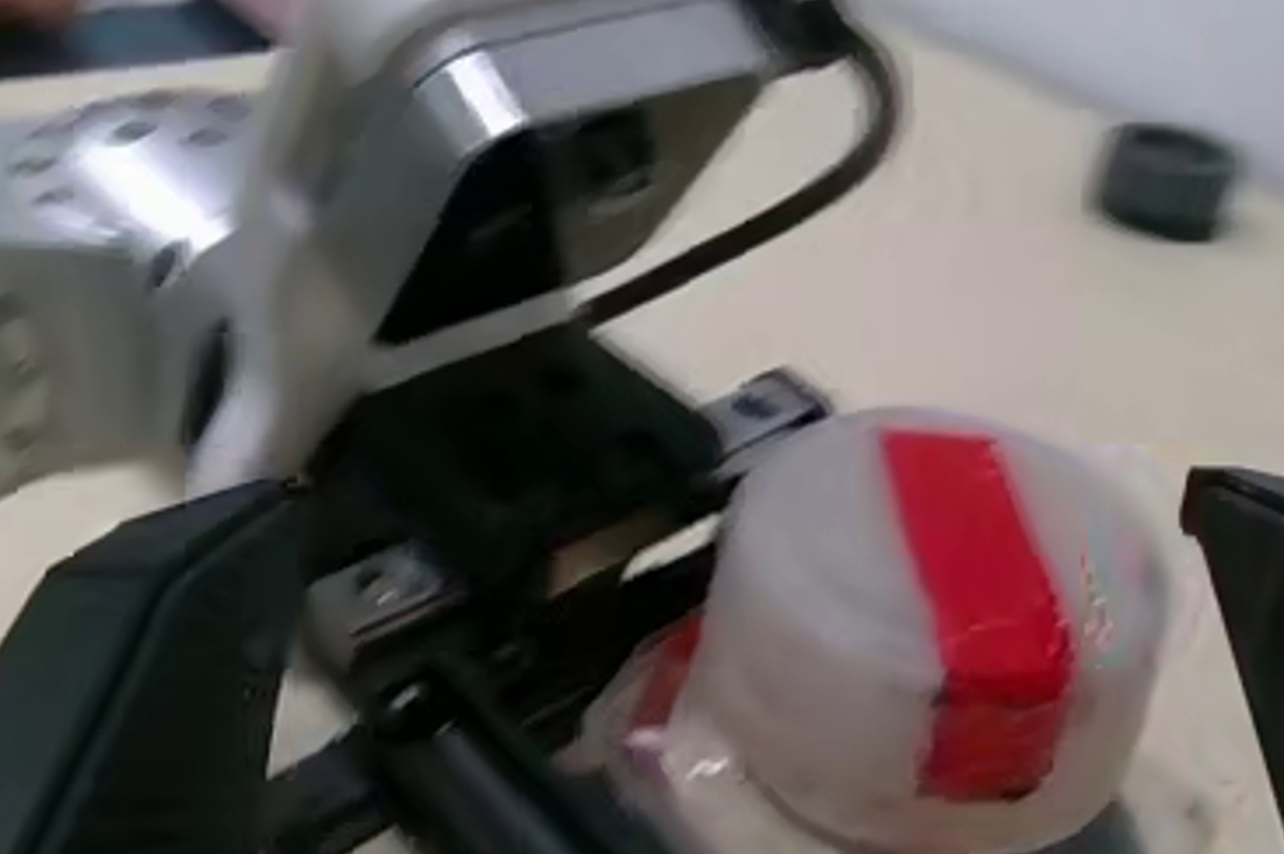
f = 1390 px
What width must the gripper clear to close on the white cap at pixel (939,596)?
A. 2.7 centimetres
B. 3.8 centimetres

B.

